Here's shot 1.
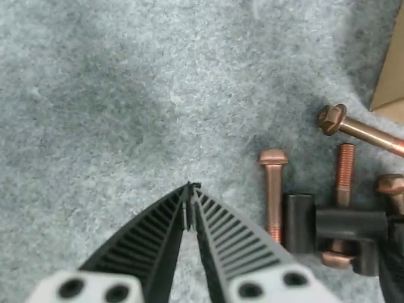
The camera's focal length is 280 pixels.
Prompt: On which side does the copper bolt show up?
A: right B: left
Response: A

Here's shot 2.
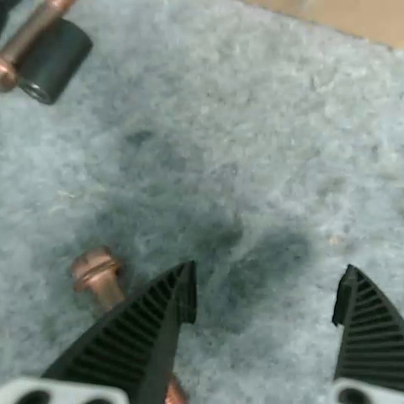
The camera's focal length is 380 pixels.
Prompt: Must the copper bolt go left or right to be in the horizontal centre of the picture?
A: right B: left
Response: A

